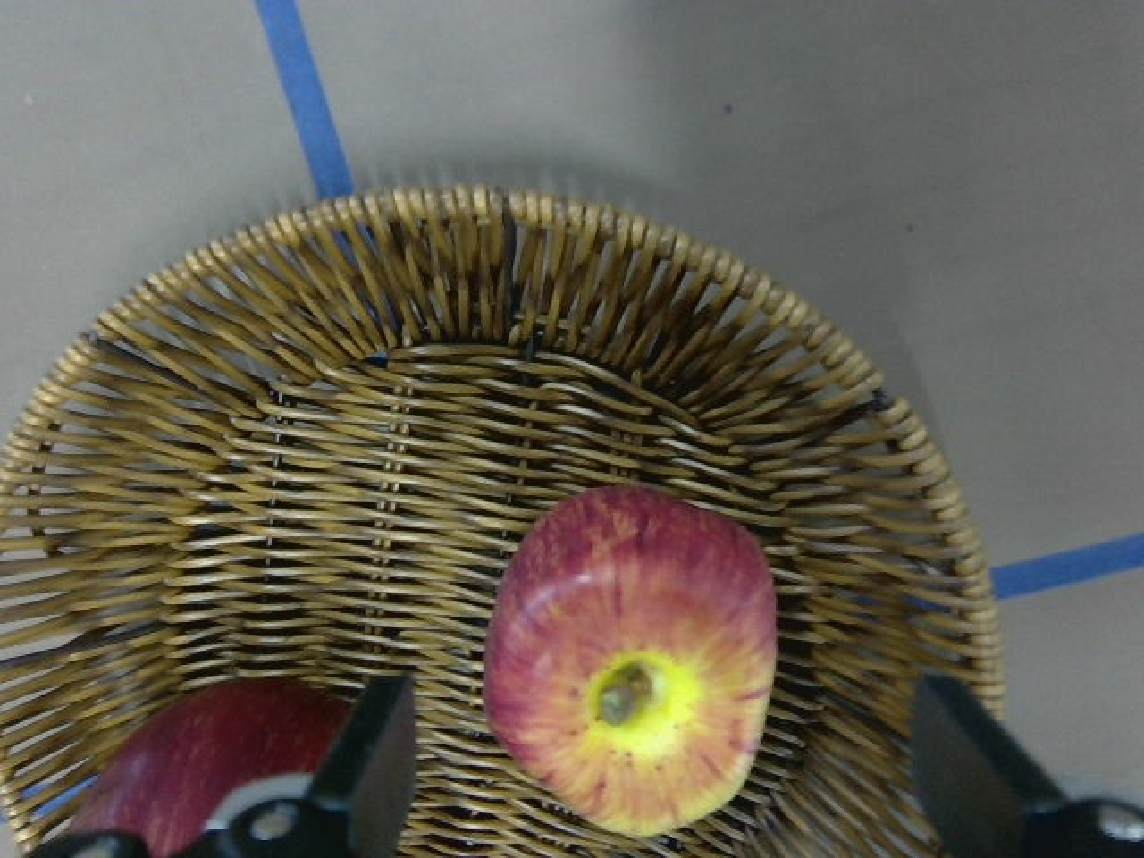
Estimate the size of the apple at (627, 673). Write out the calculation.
Actual size ≈ 6.8 cm
Endpoints: (594, 822), (667, 494)
Apparent size = √((667 - 594)² + (822 - 494)²) = 336 px
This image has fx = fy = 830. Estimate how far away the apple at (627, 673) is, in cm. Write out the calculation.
Depth = focal length × actual size / apparent size = 830 × 6.8 / 336 = 16.8 cm
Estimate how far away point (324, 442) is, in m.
0.221
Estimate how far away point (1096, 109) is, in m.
0.204
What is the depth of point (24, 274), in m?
0.220
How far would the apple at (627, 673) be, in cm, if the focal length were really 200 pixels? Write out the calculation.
Depth = focal length × actual size / apparent size = 200 × 6.8 / 336 = 4.0 cm
